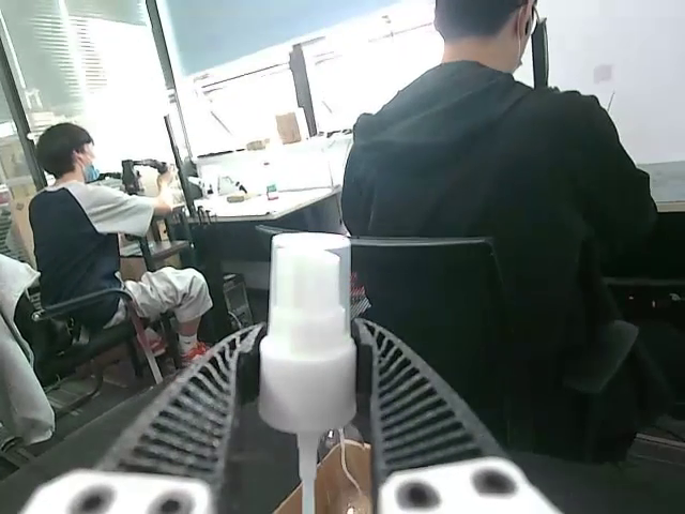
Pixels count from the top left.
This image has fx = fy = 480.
So how far away from us is pixel x=658, y=169 in this picture? Answer in a sentence.
The range from the camera to pixel x=658, y=169 is 129.3 cm.
From pixel x=667, y=205, how far is pixel x=84, y=413? Tell me briefly.
Straight-line distance, pixel x=667, y=205 to pixel x=84, y=413: 181.7 cm.
Please compute the straight-line distance between pixel x=236, y=348 and pixel x=658, y=169. Answer in a sentence.
The 3D distance between pixel x=236, y=348 and pixel x=658, y=169 comes to 149.3 cm.
What distance separates pixel x=84, y=413 from the camera? Answer in a sentence.
The distance between the lens and pixel x=84, y=413 is 166.6 cm.
Which one is closer to the lens, pixel x=352, y=351 or pixel x=208, y=130, in this image? Answer in a sentence.
Of pixel x=352, y=351 and pixel x=208, y=130, the lower depth value goes to pixel x=352, y=351.
Please tell me the depth of pixel x=667, y=205 as seen from the camera. Answer in a sentence.
Looking through the camera, pixel x=667, y=205 is about 105.2 cm away.
Taking 21 cm as the threshold, is pixel x=236, y=348 beyond it from the camera?
no
